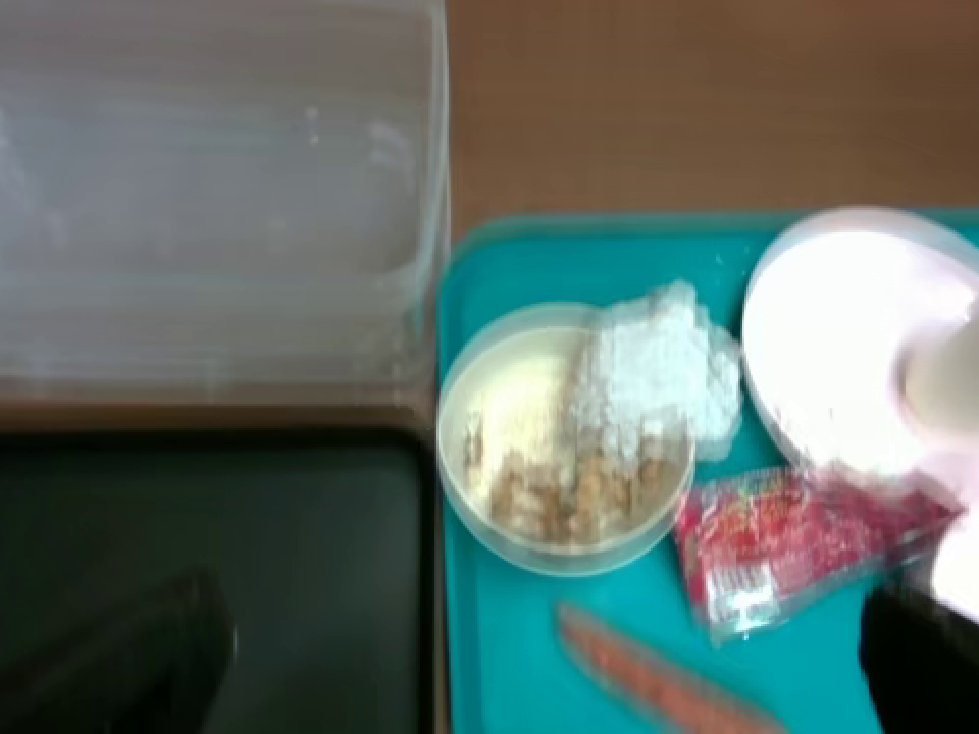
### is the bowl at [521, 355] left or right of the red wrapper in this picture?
left

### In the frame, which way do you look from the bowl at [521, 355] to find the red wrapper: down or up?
down

